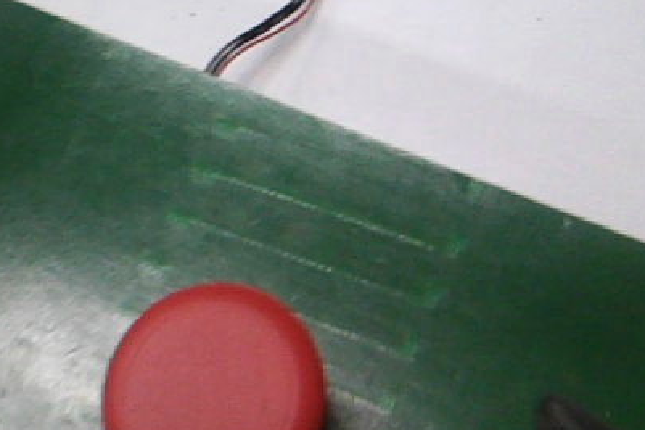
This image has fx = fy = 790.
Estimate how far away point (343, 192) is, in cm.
22.2
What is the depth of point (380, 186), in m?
0.221
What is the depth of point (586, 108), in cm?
30.0
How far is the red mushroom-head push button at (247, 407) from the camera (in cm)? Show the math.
Real size ≈ 4.1 cm
Edges: (103, 427), (328, 397)
Apparent size = √((328 - 103)² + (427 - 397)²) = 227 px
Depth = focal length × real size / apparent size = 790 × 4.1 / 227 = 14.3 cm
